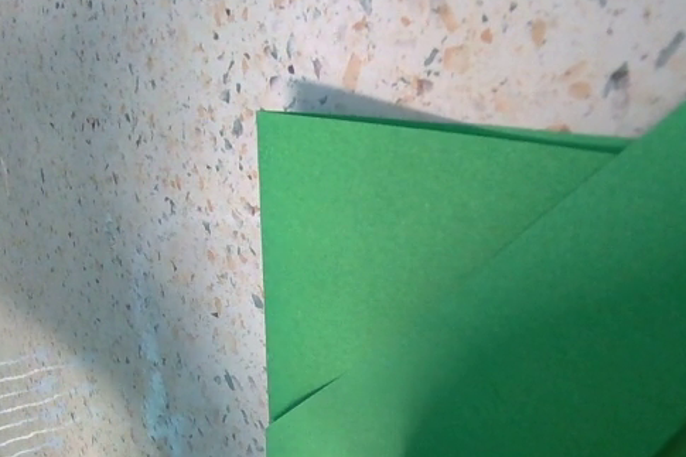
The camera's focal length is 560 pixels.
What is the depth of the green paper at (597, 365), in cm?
6.5
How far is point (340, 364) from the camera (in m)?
0.10
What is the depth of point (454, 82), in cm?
7.2
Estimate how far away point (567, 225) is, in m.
0.06
